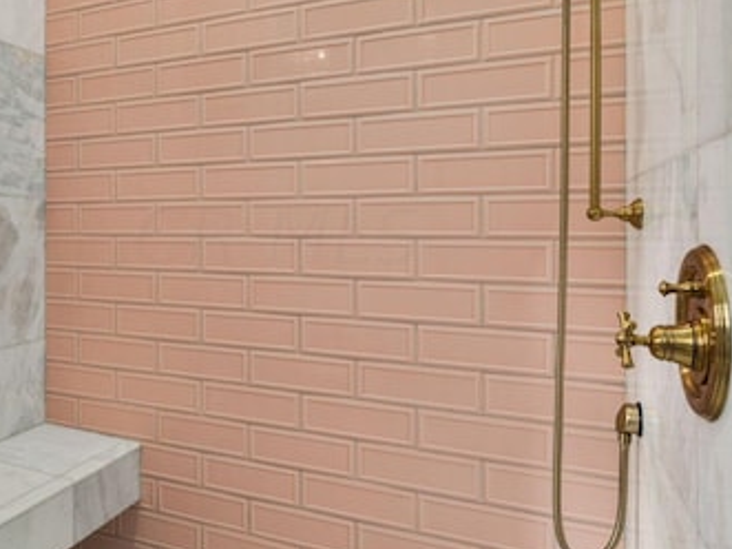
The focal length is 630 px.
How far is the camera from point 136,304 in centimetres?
176

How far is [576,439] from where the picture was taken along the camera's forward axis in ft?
4.62

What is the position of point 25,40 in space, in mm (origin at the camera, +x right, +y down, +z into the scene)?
(-1042, -713, 1760)

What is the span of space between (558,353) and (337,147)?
2.24 feet

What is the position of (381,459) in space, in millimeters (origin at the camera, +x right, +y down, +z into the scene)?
(24, 435, 1554)

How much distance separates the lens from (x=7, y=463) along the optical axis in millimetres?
1620

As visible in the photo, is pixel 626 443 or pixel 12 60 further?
pixel 12 60

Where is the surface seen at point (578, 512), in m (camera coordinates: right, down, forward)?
(0.42, 0.48, 1.41)

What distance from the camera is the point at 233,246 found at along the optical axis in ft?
5.40

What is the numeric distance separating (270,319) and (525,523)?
0.73 meters

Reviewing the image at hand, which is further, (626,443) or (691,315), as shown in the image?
(626,443)

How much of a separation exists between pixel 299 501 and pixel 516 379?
627mm

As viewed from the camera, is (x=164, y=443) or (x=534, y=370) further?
(x=164, y=443)

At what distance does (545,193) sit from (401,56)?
17.8 inches

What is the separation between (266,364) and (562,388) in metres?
0.71

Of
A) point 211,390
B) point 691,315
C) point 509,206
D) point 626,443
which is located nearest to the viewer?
point 691,315

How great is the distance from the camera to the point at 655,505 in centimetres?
109

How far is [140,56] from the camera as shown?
1.70m

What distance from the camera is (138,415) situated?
1.78 m

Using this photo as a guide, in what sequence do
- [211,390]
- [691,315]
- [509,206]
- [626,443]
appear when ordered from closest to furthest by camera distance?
[691,315], [626,443], [509,206], [211,390]

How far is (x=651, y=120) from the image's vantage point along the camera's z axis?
3.58 ft

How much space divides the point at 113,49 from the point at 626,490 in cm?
168

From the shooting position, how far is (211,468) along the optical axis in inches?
67.1
